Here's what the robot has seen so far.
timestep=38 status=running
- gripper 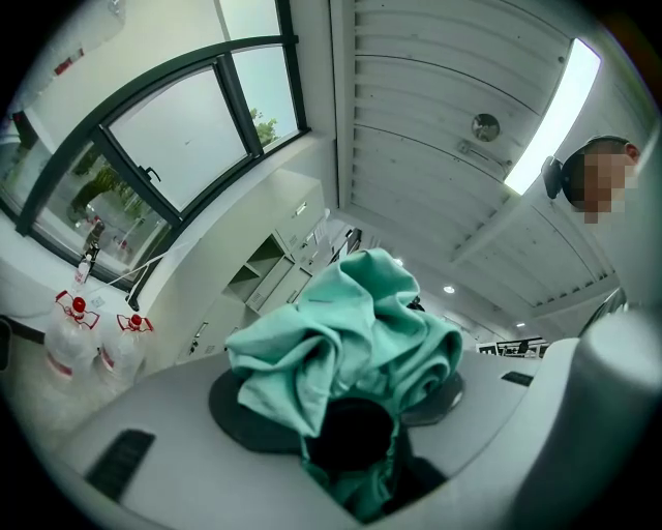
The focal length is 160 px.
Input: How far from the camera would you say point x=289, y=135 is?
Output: Roughly 1.31 m.
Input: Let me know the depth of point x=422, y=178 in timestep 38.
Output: Maybe 1.50 m.
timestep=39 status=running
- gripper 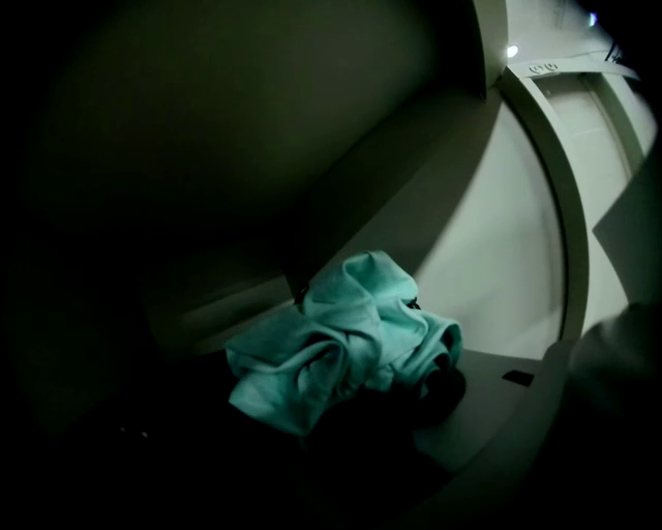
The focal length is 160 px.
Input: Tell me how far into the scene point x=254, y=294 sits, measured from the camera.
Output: Roughly 0.29 m.
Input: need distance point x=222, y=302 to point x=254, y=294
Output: Just about 0.06 m.
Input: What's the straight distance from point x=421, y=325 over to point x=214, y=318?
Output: Looks like 0.32 m.
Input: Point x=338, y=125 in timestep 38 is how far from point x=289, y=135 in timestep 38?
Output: I'd say 0.51 m.
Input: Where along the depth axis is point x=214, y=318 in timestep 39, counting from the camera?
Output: Its depth is about 0.24 m.
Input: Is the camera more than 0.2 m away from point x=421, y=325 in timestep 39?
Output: no
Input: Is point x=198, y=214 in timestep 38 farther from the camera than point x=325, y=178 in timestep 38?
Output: no
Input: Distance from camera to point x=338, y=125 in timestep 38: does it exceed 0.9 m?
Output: yes
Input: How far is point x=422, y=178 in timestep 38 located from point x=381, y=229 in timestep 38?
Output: Looks like 0.96 m.
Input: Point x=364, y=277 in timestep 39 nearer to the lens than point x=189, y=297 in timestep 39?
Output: yes
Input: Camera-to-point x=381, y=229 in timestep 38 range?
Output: 2.31 m, roughly.
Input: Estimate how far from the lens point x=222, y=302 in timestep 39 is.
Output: It's 0.26 m away.
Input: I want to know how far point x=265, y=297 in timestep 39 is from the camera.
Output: Its depth is about 0.30 m.
